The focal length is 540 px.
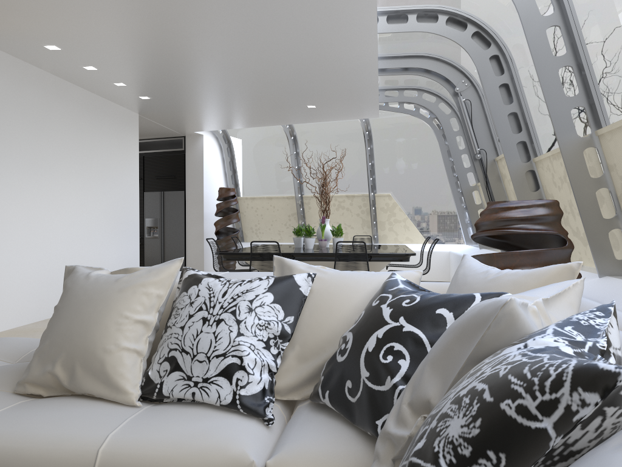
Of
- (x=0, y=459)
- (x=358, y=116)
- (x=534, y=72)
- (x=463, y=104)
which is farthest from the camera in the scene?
(x=358, y=116)

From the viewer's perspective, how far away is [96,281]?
2046mm

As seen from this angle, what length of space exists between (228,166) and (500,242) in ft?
28.3

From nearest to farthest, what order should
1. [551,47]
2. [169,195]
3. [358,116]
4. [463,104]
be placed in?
[551,47] < [463,104] < [358,116] < [169,195]

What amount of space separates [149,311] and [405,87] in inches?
284

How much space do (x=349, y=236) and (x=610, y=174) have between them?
7.54 meters

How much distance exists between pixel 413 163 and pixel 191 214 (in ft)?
14.7

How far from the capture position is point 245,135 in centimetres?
1122

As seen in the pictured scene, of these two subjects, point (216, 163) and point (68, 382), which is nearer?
point (68, 382)

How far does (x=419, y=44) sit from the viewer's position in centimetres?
644

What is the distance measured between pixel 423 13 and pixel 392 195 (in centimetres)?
542

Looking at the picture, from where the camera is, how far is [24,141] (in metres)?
5.93

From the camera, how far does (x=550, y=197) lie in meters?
5.09

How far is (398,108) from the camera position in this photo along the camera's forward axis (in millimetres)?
9231

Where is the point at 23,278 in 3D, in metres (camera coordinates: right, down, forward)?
(-3.16, 0.50, 5.91)

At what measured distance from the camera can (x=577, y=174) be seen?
12.3ft

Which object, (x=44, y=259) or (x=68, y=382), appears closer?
(x=68, y=382)

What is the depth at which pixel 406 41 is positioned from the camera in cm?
633

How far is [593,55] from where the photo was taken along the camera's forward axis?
3569mm

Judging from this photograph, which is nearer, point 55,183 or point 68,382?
point 68,382

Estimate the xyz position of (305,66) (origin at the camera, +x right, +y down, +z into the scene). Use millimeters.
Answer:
(-59, -1900, 6138)

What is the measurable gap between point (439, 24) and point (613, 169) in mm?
2525

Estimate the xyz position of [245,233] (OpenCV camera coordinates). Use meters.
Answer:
(-1.46, -0.01, 11.96)
